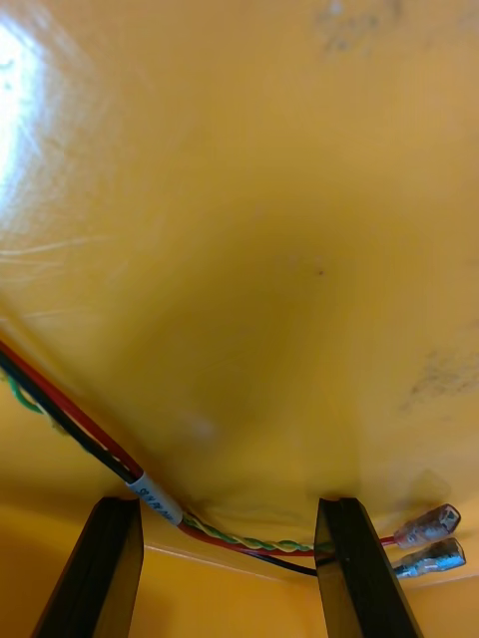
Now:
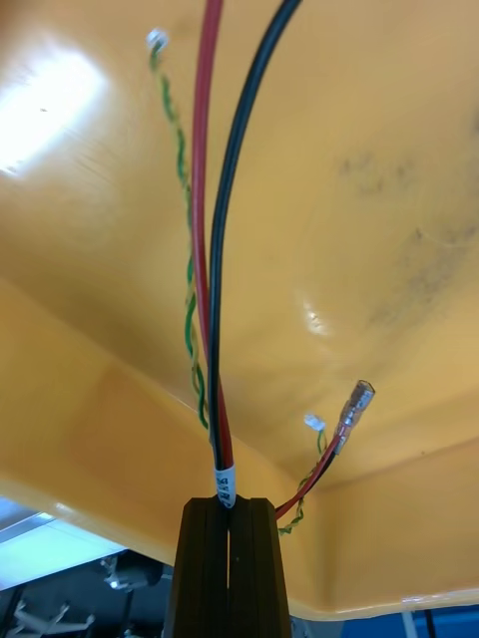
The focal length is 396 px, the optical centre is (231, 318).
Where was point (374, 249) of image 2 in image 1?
[404, 235]
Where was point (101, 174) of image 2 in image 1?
out of view
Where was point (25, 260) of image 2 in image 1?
out of view
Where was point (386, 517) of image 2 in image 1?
out of view
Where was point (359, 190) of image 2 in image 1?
[321, 35]
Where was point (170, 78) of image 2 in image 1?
out of view
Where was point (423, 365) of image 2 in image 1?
out of view
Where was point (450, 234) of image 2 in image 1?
out of view
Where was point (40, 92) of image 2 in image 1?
out of view
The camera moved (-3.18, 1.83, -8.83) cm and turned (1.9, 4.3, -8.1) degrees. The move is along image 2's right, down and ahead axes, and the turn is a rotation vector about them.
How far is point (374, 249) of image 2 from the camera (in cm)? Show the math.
Same point in image 1: (404, 235)
Lens distortion: small
With the camera's turn undone = (404, 235) rotated by (-1.9, -4.3, 8.1) degrees = (378, 273)
Shift in y = 273 - 249 = 24 px
Pixels from centre = 273 - 318 = -45 px
Depth = (focal length * move down - pixels from centre * move ahead) / shift = (396 * 1.83 - (-45) * (-8.83)) / 24 = (724.68 - 397.35) / 24 = 327.33 / 24 = 13.6 cm
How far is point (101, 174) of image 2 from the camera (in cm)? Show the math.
Same point in image 1: out of view, so can't triangulate
Depth by eye: about 12.4 cm
